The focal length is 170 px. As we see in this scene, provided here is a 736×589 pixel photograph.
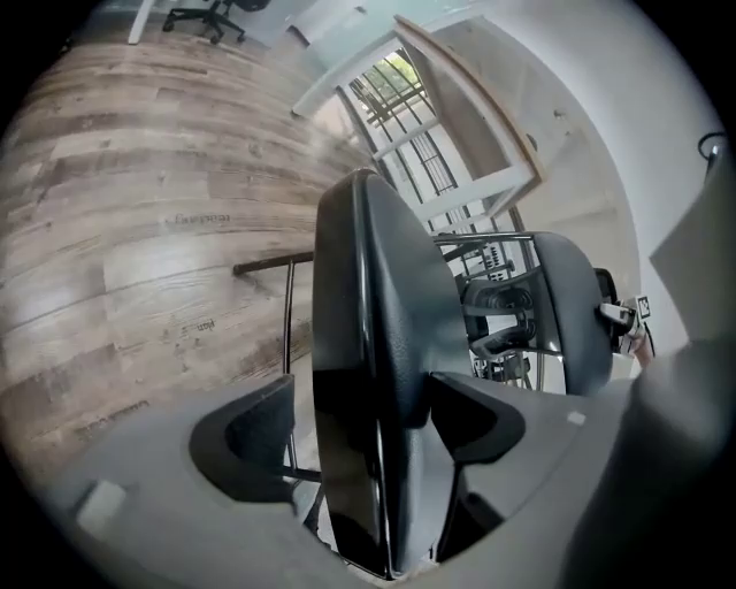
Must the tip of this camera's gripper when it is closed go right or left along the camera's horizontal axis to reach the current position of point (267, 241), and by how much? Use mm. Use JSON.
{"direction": "left", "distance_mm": 301}

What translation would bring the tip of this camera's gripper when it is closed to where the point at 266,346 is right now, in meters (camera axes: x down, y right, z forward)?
(0.086, -0.259, 0.278)

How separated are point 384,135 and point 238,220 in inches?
78.40

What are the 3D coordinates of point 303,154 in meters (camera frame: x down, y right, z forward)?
(-0.652, -0.302, 0.671)

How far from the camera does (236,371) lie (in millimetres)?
316

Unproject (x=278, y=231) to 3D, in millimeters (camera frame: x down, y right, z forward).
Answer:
(-190, -278, 500)

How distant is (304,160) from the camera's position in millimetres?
667

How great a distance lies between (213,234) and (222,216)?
6.1 centimetres

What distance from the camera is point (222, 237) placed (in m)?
0.36

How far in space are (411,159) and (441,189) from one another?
0.45 metres

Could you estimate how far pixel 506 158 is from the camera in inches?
19.23

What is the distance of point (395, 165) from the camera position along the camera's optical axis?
1.59 metres

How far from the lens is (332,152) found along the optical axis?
0.89m

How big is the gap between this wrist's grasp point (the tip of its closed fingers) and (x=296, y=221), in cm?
60.4

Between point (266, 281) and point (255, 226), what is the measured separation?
0.560 feet

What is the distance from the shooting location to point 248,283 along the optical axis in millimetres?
394

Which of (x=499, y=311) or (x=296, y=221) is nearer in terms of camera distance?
(x=296, y=221)

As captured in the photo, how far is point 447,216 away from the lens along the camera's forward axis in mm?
1473

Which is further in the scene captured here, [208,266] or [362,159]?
[362,159]

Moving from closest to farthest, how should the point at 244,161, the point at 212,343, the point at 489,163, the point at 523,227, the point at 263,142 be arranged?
the point at 212,343 < the point at 244,161 < the point at 263,142 < the point at 489,163 < the point at 523,227

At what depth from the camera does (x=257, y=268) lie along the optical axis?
41.2 cm

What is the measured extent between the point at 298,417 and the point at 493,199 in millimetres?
1246

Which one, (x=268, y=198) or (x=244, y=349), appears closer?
(x=244, y=349)

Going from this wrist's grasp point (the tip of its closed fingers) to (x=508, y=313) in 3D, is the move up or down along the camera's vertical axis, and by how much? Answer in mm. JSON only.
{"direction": "down", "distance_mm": 62}

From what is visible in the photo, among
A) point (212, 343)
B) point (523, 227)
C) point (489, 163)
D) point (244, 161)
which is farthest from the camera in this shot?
point (523, 227)

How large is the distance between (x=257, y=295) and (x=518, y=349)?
4.065ft

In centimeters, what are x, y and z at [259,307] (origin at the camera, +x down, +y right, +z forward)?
(4.2, -27.5, 40.2)
